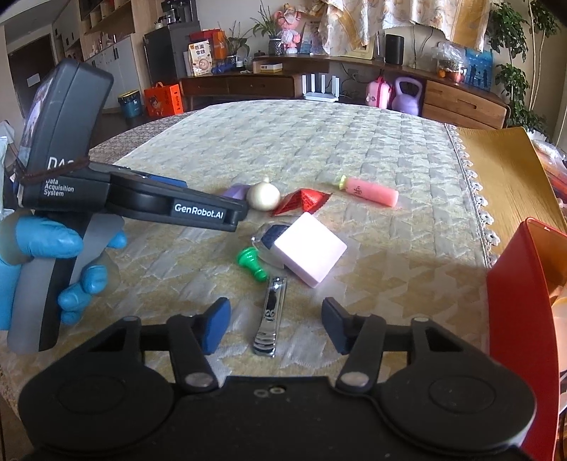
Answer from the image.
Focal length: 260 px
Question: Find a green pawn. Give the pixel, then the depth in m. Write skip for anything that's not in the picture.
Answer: x=251, y=262, 0.19 m

